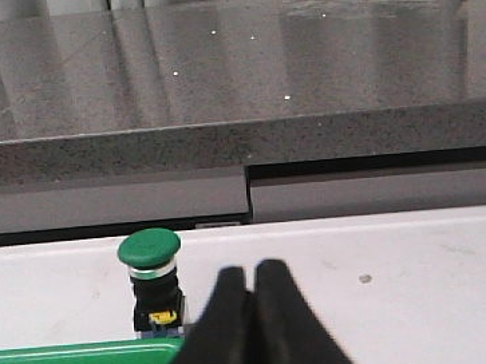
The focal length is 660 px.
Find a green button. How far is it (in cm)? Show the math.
Pixel: (150, 248)
Endpoints: (119, 248), (178, 248)
Size in pixels = 178 - 119 = 59 px
Actual size ≈ 3.6 cm
Depth = focal length · actual size / size in pixels = 660 · 3.6 / 59 = 40.3 cm
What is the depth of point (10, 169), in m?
0.546
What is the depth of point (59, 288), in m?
0.508
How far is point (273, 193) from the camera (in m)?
0.564
